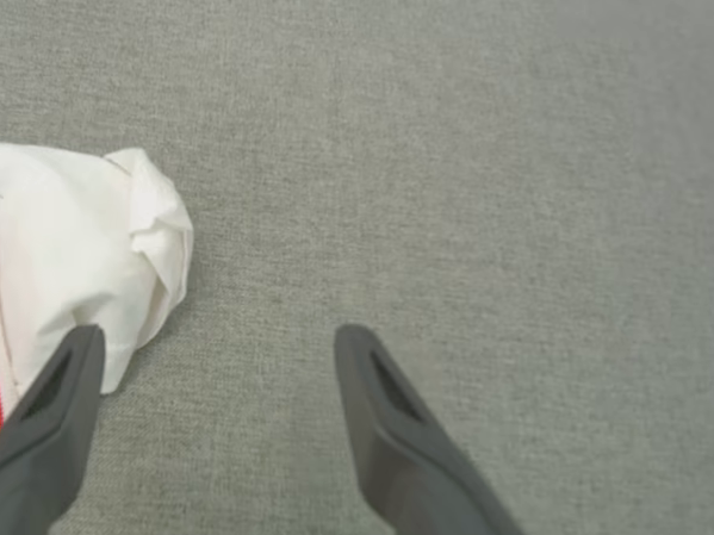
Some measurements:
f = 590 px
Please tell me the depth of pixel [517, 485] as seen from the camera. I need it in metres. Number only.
0.185
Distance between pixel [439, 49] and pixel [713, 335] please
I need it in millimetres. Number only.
156
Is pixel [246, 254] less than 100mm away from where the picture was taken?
No.
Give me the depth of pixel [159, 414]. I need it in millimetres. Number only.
158
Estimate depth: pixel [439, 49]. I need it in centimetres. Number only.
27.8
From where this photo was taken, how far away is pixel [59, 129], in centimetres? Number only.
19.4
